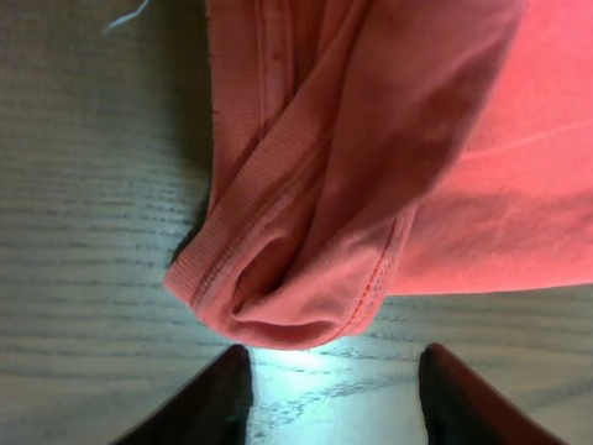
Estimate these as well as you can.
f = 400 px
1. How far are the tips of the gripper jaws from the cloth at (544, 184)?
10.8 centimeters
